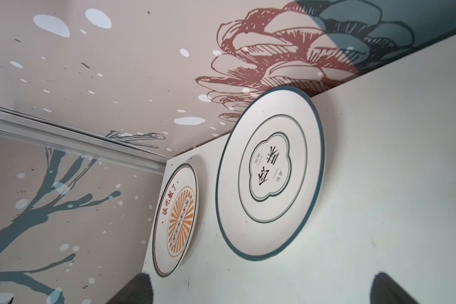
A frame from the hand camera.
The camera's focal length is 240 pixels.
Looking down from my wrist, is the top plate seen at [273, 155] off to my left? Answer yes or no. No.
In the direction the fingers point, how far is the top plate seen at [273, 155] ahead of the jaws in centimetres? 18.9cm.
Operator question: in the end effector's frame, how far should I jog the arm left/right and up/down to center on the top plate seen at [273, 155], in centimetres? Right 1.7cm and down 5.0cm.
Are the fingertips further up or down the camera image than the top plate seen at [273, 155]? Down.
